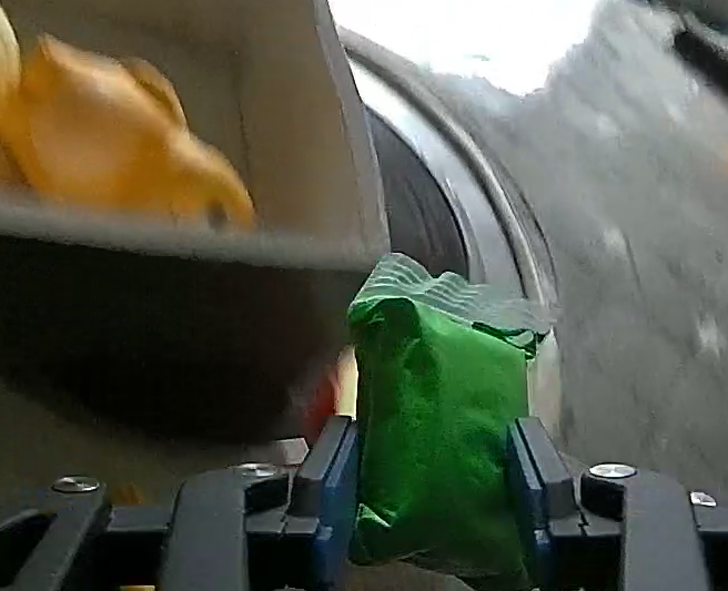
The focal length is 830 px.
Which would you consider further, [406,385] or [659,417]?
[659,417]

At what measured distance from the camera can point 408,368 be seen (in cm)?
14.7

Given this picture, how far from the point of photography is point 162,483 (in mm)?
231

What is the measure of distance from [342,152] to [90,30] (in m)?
0.156

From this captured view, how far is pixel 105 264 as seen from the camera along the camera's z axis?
199 millimetres

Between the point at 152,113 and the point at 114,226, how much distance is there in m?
0.076

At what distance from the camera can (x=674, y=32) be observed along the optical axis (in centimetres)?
67.1

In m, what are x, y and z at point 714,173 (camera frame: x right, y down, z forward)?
(0.239, -0.082, 0.526)

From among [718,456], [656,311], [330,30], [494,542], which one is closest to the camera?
[494,542]

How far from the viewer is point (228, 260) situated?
0.206 m

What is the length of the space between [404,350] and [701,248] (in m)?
0.358

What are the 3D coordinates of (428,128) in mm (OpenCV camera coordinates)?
(32, -84, 408)

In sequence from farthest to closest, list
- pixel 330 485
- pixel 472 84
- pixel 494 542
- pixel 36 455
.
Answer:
pixel 472 84, pixel 36 455, pixel 494 542, pixel 330 485

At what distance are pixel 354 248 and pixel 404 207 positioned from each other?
14.4cm

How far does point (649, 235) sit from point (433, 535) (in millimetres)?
343

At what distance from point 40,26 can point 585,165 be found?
0.977 ft

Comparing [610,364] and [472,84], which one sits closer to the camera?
[610,364]

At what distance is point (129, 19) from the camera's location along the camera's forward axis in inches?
13.63

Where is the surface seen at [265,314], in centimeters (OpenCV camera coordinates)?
(-2.8, 0.5, 23.1)

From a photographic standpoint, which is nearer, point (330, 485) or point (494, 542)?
point (330, 485)

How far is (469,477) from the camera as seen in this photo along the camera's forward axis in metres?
0.138

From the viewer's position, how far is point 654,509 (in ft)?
0.305

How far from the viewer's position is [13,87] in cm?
23.6
